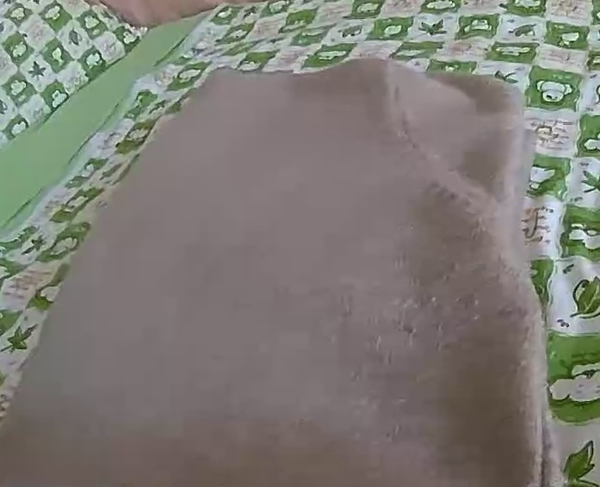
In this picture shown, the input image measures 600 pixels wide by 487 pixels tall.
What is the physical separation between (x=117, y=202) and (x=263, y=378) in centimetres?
15.2

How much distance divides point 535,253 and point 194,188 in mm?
173

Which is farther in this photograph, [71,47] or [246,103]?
[71,47]

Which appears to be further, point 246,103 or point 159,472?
point 246,103

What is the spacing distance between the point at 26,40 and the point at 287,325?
2.256ft

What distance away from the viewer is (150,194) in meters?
0.275

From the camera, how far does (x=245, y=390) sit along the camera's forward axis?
0.578ft

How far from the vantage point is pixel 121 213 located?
27.0 cm

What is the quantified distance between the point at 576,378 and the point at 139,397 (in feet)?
0.561

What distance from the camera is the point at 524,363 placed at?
15.0cm

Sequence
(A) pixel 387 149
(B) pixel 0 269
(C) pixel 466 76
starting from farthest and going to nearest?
(B) pixel 0 269 > (C) pixel 466 76 > (A) pixel 387 149

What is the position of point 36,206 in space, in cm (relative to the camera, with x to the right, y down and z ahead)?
(-25.5, -4.7, 47.5)

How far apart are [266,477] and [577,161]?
26.6 cm

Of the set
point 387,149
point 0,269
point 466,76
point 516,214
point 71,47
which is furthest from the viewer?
point 71,47

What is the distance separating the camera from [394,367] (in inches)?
6.59

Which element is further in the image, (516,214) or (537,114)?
(537,114)

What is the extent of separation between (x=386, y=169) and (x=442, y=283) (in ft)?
0.244

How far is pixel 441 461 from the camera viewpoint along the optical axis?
141 millimetres

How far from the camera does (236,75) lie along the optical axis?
40.0 centimetres

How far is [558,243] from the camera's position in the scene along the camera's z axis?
250mm

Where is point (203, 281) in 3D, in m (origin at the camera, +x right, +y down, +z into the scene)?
(-0.039, 0.015, 0.215)

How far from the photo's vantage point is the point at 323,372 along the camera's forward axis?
17.3cm

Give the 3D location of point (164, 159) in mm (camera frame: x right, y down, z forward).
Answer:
(-78, -51, 301)
